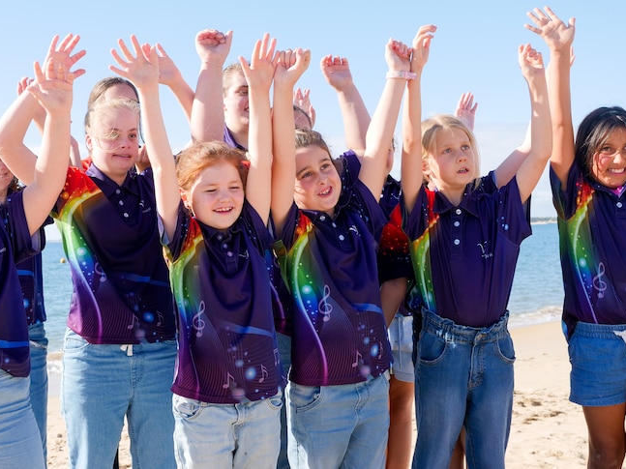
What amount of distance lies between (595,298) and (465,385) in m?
0.92

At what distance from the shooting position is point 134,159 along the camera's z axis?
12.4ft

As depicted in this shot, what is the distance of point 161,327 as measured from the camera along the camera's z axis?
3616 millimetres

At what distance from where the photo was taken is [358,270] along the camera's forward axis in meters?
3.59

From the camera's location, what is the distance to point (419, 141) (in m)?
3.80

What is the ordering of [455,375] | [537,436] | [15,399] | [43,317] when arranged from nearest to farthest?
[15,399]
[455,375]
[43,317]
[537,436]

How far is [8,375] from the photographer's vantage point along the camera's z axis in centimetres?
303

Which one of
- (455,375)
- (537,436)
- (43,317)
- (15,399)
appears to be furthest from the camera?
(537,436)

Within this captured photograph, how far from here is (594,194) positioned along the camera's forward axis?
415 cm

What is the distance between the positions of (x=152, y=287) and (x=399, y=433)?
1948mm

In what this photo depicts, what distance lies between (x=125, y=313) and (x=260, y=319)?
0.72m

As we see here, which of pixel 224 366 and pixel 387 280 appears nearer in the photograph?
pixel 224 366

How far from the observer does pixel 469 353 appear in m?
3.77

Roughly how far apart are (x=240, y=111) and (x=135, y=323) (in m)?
1.36

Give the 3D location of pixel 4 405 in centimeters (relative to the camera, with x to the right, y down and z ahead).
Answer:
(-129, 72, 299)

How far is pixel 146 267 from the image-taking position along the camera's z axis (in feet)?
12.0

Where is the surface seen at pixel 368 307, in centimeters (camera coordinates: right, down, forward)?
(27, 35, 355)

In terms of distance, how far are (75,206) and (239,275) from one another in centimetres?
94

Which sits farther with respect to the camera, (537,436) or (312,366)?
(537,436)

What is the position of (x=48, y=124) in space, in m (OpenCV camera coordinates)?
(-1.18, -0.49, 3.20)

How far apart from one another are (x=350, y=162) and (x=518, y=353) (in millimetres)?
8955

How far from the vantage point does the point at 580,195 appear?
4.17m

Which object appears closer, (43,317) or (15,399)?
(15,399)
